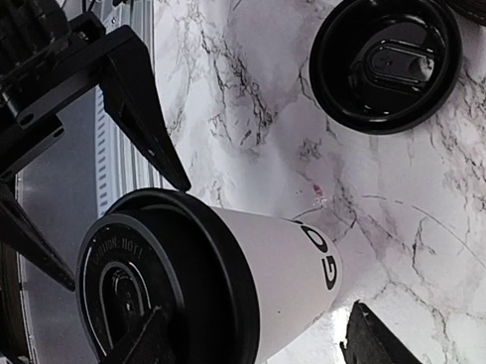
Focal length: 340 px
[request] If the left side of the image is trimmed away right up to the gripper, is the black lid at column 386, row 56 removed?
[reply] No.
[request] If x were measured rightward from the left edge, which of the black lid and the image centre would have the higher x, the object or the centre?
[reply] The object.
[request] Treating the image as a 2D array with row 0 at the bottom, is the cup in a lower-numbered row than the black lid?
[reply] Yes.
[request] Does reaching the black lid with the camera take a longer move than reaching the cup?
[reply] Yes.
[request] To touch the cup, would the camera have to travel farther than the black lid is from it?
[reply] No.
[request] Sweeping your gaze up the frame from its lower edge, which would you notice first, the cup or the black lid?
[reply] The cup.
